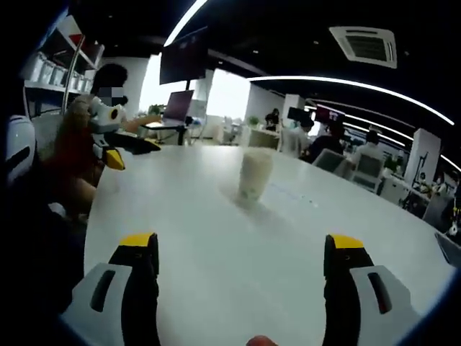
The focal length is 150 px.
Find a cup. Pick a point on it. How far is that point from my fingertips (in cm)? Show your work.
Where the fingertips would meet: at (252, 230), depth ≈ 12.8 cm
Cup: at (256, 162), depth ≈ 33.6 cm
Ahead = object depth - fingertip depth = 33.6 - 12.8 = 20.8 cm
Right of the fingertips ≈ 2.7 cm
Down from the fingertips ≈ -6.7 cm
Distance = √(ahead² + right² + down²) = √(20.8² + 2.7² + (-6.7)²) = 22.0 cm
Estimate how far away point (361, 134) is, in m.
4.662
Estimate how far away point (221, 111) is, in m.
5.424
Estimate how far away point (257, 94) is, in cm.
605.3
